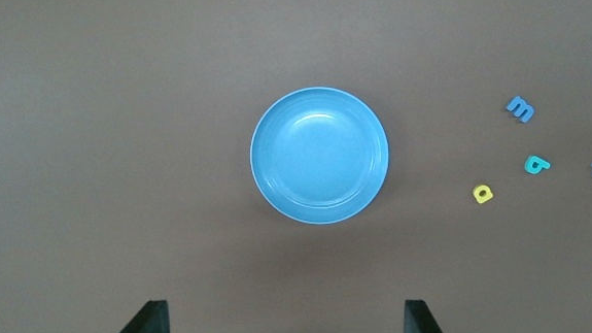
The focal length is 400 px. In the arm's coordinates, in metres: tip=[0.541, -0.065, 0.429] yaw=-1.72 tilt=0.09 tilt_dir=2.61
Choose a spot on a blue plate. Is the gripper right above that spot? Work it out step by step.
Blue plate: pixel (319, 155)
Where the gripper would land: (315, 150)
Gap right in the image ≈ 0.005 m
Gap up in the image ≈ -0.007 m
Image right, in the arm's axes = (cos(yaw), sin(yaw)) = (cos(-1.72), sin(-1.72)) = (-0.149, -0.989)
Image up, in the arm's axes = (-sin(yaw), cos(yaw)) = (0.989, -0.149)
Move = gap right × image right + gap up × image up = 0.005 × (-0.149, -0.989) + (-0.007) × (0.989, -0.149) = (-0.008, -0.004) m
New position = tip + move = (0.541, -0.065) + (-0.008, -0.004) = (0.533, -0.069) m
Length of the move = √((-0.008)² + (-0.004)²) = 0.009 m
Lined up (within 0.02 m)? 0.009 < 0.02, so yes
